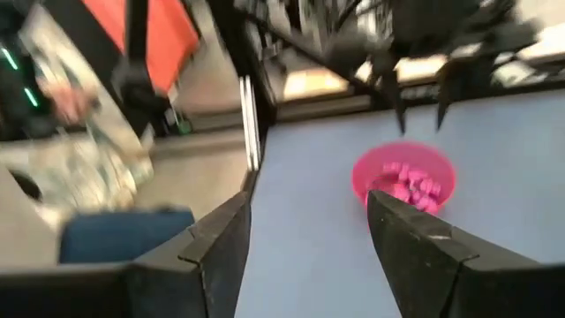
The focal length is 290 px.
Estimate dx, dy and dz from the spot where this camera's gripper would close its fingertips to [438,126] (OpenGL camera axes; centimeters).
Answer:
(16.0, 5.3, -20.1)

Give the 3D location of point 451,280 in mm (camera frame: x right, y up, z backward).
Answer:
(37, -27, -62)

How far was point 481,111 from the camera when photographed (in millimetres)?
450

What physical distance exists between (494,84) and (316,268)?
0.411m

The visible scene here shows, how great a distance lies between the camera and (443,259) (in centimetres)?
6.4

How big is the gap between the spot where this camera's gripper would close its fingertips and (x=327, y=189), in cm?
32.8

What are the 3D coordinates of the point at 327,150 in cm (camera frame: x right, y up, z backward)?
(8.0, 1.3, -49.3)

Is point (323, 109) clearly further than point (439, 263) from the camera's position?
Yes

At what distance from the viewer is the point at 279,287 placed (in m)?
0.343

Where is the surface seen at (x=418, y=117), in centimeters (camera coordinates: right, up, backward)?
(23.3, 7.0, -48.7)

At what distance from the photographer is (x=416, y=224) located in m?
0.076

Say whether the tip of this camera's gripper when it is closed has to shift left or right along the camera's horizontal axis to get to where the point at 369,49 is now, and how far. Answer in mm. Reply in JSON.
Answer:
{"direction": "right", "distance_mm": 81}

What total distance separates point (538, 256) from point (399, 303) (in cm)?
30.6

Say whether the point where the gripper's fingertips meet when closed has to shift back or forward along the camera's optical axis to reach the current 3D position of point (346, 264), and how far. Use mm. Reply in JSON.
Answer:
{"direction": "forward", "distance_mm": 229}

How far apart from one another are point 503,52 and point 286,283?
325 millimetres

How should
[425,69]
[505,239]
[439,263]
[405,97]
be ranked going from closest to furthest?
[439,263], [505,239], [405,97], [425,69]

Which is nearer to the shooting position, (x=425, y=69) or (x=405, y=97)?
(x=405, y=97)

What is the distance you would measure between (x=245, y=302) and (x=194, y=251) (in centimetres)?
32.0

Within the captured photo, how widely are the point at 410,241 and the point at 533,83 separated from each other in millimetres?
526

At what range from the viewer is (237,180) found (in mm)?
509

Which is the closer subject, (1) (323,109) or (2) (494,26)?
(2) (494,26)

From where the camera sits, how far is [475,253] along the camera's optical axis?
6.1cm

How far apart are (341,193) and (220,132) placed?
1.065 ft

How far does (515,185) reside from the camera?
34.6cm

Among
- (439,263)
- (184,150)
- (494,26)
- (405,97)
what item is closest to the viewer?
(439,263)

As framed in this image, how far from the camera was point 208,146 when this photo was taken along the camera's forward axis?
61.5 cm

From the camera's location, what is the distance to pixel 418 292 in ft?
0.242
